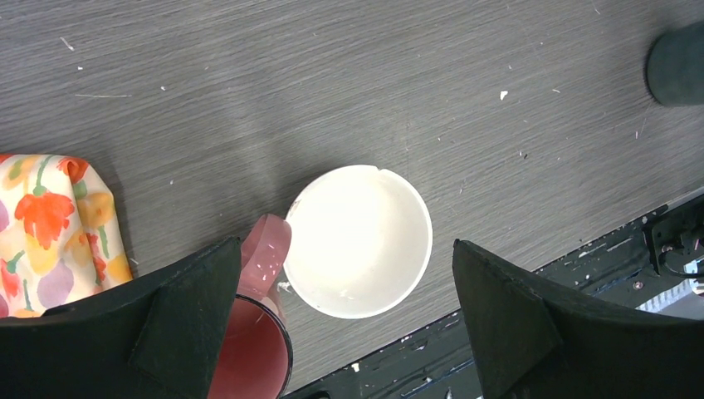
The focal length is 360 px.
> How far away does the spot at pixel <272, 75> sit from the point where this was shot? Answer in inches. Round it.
I'd estimate 12 in.
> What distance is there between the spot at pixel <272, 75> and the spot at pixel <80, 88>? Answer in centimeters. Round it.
Just about 14 cm.
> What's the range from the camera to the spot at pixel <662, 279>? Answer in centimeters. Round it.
The depth is 44 cm.
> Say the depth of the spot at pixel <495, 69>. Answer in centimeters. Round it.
That's 35 cm.
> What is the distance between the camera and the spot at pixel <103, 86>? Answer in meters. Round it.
Depth: 0.26 m.
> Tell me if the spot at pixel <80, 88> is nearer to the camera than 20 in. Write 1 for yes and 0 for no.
1
